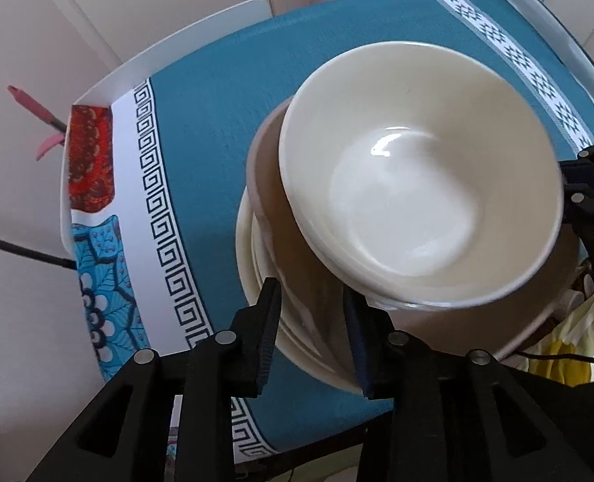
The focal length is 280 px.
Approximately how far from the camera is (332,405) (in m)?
0.156

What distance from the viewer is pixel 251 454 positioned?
0.149m

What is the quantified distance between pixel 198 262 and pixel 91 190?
14.3 cm

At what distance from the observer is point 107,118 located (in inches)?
8.85

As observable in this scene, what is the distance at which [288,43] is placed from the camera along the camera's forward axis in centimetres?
22.1

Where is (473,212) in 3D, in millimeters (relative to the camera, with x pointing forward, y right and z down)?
(123, 93, -14)

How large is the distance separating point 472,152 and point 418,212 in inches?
1.86

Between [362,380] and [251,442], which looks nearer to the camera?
[362,380]

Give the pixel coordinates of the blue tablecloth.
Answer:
(223, 91)

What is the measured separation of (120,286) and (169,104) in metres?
0.173

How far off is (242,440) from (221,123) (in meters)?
0.248

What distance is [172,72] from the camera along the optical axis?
225 mm

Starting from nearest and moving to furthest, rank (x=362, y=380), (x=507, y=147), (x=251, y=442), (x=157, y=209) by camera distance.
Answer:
(x=362, y=380) < (x=507, y=147) < (x=251, y=442) < (x=157, y=209)

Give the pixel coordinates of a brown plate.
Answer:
[268, 176]

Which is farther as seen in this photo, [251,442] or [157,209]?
[157,209]

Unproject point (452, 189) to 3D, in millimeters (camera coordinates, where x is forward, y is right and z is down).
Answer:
(127, 83, -27)

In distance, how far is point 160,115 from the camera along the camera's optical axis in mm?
218

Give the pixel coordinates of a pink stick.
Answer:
(35, 109)

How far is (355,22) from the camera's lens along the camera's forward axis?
0.223 m

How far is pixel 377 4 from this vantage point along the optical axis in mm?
227
